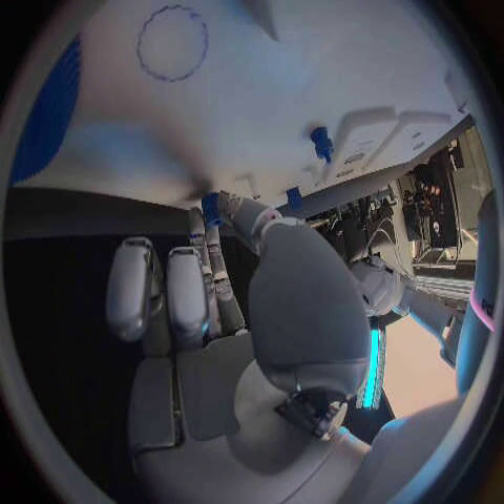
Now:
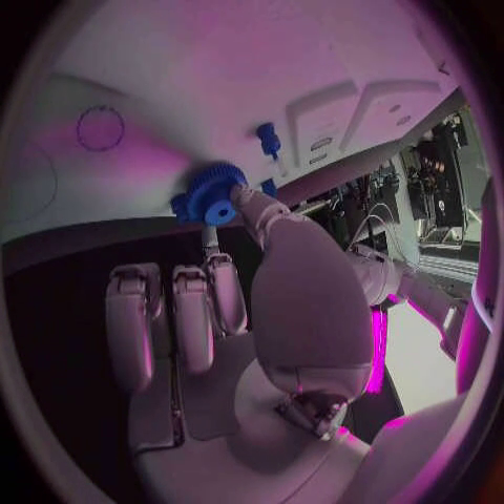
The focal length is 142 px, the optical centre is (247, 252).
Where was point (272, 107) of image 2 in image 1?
[335, 113]
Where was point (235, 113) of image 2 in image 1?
[307, 107]
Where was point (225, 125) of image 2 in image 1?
[293, 116]
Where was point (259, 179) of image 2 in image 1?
[287, 186]
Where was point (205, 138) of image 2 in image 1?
[271, 122]
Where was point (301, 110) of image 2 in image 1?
[356, 123]
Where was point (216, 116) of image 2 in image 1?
[293, 102]
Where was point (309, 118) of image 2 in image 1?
[358, 132]
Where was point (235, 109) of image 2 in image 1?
[310, 103]
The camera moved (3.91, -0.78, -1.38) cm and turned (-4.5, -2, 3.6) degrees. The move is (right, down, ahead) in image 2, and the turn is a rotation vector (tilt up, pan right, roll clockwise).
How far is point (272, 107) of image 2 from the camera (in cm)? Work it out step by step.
Match in image 1: (335, 113)
Lens distortion: too large to triangulate
Depth by eye ≈ 7.1 cm
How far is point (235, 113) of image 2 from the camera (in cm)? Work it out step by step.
Match in image 1: (307, 107)
Lens distortion: too large to triangulate
Depth by eye ≈ 6.8 cm
